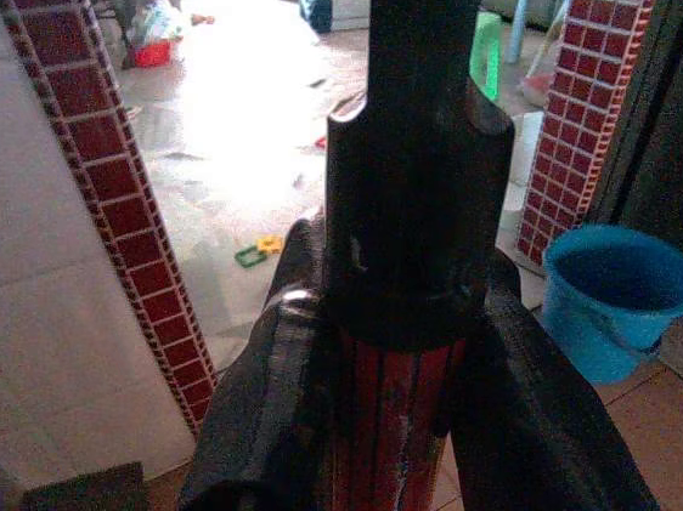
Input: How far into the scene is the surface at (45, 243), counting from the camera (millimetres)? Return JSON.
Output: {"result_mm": 565}
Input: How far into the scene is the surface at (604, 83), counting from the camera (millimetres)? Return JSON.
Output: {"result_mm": 961}
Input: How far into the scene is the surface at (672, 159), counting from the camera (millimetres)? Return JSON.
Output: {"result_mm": 1032}
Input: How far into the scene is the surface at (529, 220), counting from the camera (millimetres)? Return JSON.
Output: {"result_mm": 1265}
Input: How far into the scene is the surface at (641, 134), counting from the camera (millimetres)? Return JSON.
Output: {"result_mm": 1007}
